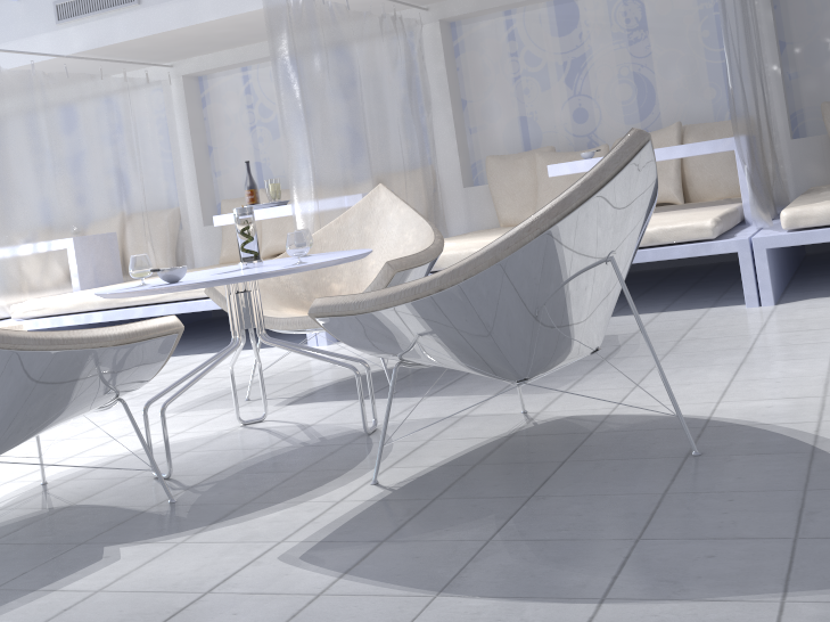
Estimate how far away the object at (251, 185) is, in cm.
646.1
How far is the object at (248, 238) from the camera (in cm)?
310.9
